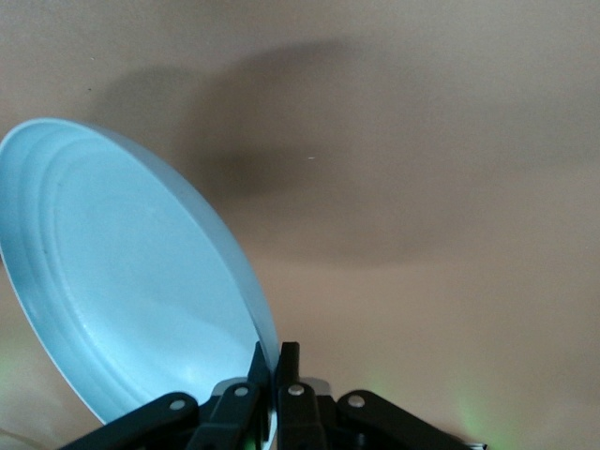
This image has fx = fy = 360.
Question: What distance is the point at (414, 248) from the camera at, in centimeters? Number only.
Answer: 33.8

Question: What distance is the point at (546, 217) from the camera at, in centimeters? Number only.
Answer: 30.5

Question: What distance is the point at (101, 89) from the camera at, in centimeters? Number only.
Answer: 27.2

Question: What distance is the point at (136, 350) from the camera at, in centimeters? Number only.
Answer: 22.4

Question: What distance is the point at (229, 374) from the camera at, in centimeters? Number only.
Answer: 19.4

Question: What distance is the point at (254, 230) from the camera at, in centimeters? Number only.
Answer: 34.3

